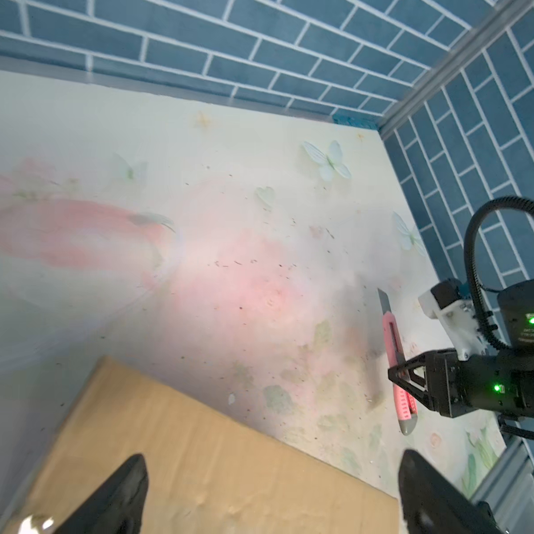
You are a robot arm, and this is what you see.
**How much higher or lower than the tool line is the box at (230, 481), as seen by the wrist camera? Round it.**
0.08 m down

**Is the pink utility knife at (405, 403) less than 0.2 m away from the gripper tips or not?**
no

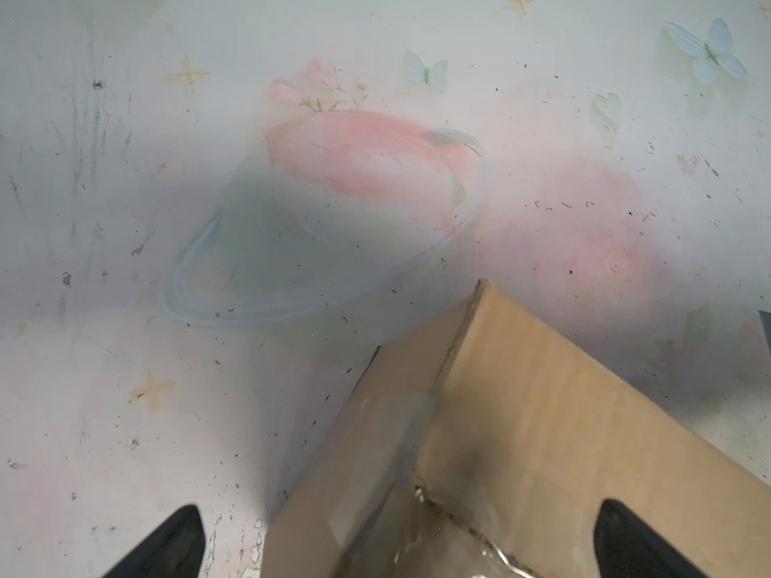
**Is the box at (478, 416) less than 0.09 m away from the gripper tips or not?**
yes

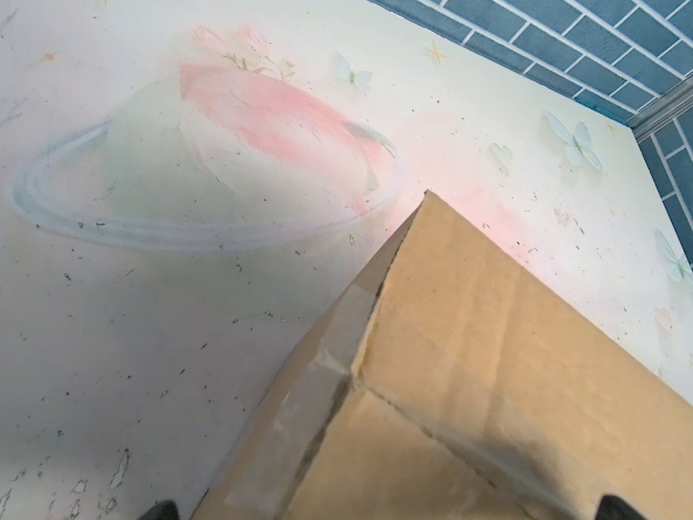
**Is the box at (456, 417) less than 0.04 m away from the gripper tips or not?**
yes

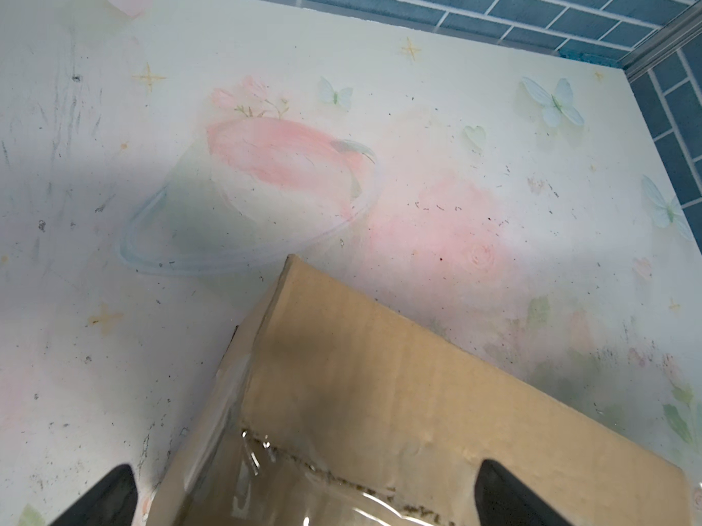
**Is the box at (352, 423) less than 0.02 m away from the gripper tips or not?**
no

